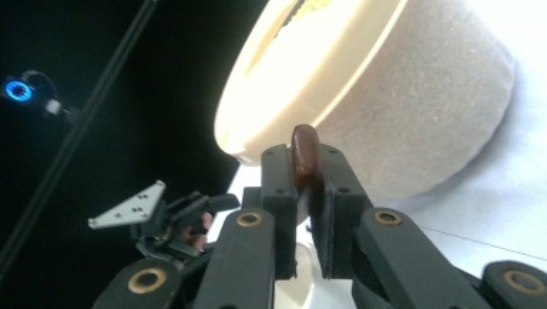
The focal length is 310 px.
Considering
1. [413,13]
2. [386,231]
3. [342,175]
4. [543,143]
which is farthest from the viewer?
[543,143]

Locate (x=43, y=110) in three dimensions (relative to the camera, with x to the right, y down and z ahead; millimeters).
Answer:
(-771, -148, 1023)

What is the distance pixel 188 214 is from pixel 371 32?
366 millimetres

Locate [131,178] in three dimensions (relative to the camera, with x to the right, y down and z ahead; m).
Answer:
(-0.536, 0.092, 1.165)

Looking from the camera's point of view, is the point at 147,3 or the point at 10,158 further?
the point at 147,3

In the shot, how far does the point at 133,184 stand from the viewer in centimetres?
117.0

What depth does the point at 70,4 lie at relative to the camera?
1045 millimetres

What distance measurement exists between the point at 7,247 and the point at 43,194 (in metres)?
0.192

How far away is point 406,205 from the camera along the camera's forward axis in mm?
248

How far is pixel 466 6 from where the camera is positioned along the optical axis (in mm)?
173

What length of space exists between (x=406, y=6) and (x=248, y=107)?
0.371 feet

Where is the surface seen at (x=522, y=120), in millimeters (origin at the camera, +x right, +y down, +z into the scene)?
(161, -22, 200)

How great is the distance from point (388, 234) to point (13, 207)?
1.278m

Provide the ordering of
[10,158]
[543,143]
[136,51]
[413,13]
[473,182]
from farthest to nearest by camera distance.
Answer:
[136,51]
[10,158]
[473,182]
[543,143]
[413,13]

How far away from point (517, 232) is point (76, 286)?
1303mm

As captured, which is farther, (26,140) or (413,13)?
(26,140)

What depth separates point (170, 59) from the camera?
3.958 feet

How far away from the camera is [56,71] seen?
3.395ft

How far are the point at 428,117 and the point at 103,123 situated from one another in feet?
3.839

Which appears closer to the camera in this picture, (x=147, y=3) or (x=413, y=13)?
(x=413, y=13)

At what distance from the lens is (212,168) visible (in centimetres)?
131.1

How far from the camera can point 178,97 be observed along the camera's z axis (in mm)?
1230

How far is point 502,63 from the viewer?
188 mm
